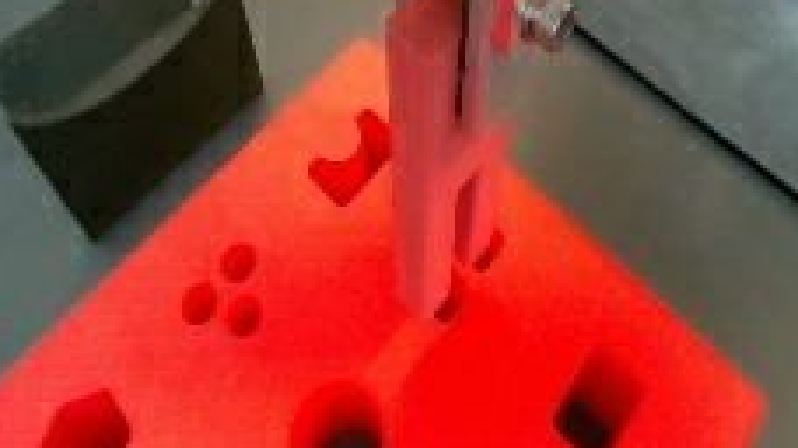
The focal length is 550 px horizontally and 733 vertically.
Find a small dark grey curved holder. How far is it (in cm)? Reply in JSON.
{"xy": [120, 96], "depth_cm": 27.5}
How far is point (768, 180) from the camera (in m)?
0.318
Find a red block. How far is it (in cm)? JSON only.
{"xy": [565, 446], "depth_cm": 20.4}
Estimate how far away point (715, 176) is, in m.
0.319
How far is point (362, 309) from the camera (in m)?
0.228
